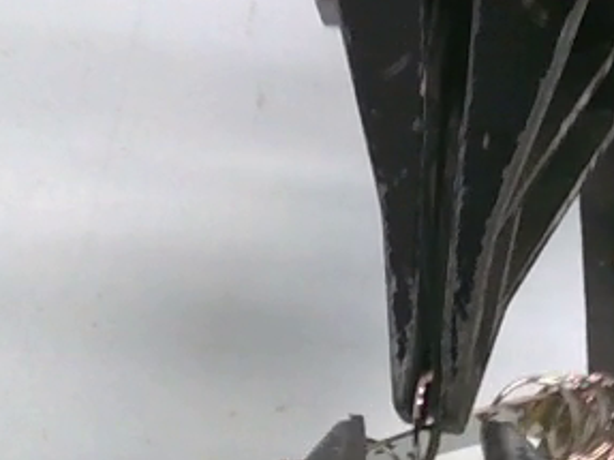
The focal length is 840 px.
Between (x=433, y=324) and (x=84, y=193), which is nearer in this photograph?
(x=433, y=324)

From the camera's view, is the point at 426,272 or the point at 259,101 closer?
the point at 426,272

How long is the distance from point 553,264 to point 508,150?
280mm

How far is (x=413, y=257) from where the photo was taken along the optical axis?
143 millimetres

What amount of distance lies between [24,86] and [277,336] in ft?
0.60

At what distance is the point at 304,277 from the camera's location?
0.39 meters

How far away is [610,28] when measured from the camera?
15.4 cm

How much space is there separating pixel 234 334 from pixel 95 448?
0.07m

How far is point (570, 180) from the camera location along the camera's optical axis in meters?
0.17

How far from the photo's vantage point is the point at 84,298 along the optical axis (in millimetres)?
381

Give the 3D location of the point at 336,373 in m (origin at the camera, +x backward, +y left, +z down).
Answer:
(-0.362, -0.013, 0.063)

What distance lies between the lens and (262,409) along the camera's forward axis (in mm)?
354

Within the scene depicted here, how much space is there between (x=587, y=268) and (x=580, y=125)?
0.24 metres

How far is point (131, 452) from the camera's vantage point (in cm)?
34.4

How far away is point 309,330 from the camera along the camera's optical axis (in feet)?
1.22

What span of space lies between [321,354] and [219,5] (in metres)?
0.21

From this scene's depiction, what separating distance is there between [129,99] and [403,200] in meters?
0.32

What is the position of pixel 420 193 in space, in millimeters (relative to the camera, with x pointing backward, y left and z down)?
(-139, -19, -6)

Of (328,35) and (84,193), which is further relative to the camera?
(328,35)

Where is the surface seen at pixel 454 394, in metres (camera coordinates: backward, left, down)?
(-0.148, -0.027, 0.030)

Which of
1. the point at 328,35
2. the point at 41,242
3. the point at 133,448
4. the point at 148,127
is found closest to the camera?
the point at 133,448

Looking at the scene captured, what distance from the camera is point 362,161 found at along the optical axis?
422mm

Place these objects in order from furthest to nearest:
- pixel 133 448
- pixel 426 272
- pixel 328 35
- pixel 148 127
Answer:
pixel 328 35
pixel 148 127
pixel 133 448
pixel 426 272
